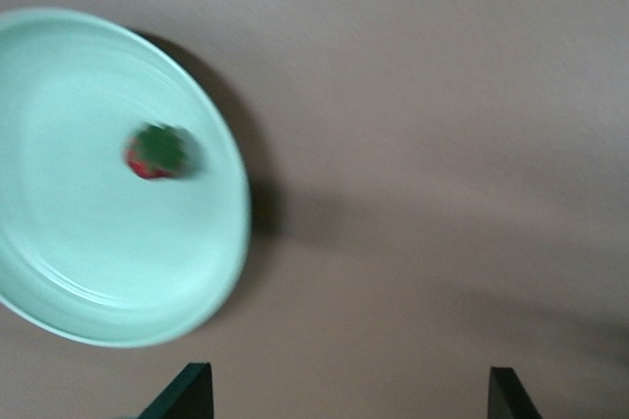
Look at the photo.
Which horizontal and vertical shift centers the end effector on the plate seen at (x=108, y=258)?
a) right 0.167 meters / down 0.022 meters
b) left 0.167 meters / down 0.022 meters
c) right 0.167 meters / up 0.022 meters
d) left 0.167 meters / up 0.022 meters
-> d
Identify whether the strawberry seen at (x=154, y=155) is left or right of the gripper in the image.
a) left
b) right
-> a
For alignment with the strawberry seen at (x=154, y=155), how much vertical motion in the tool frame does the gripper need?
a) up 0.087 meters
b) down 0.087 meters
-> a
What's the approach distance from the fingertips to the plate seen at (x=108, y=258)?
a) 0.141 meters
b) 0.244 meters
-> a
